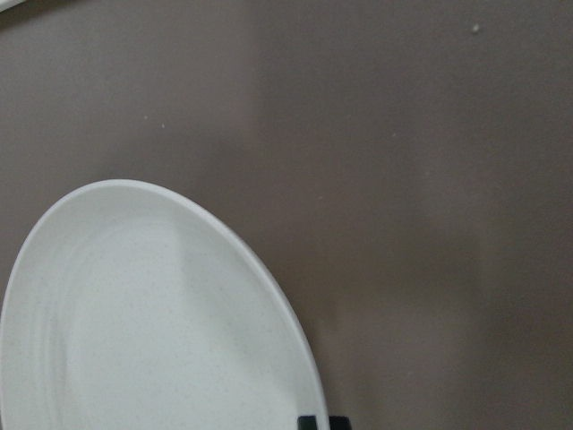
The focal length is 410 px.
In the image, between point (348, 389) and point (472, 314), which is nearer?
point (472, 314)

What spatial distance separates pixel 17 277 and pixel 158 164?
0.329 ft

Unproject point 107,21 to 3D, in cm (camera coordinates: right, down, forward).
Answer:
(-11.3, -12.2, 26.1)

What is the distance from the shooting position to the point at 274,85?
0.718 ft

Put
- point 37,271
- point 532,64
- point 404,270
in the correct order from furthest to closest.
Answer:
point 37,271 → point 404,270 → point 532,64

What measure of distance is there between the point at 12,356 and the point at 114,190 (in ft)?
0.421

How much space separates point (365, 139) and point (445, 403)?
0.133 meters

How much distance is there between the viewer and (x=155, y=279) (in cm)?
21.4

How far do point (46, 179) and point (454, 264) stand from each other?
277 mm

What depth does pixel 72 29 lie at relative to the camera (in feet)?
0.898

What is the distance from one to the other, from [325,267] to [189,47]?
0.481ft

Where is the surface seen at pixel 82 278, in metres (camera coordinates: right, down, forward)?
(-0.114, 0.036, 0.229)

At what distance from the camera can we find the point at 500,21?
174 millimetres

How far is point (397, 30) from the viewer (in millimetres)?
192

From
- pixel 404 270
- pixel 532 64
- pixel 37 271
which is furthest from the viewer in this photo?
pixel 37 271

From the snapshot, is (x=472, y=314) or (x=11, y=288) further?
(x=11, y=288)

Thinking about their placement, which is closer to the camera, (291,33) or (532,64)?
(532,64)

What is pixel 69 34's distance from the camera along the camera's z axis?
0.275 meters

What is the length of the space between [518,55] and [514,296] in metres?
0.103

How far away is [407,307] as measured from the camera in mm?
201

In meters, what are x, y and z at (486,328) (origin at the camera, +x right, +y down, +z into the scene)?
(0.090, 0.052, 0.187)

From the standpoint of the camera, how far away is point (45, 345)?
0.796 ft

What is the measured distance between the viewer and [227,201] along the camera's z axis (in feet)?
0.778
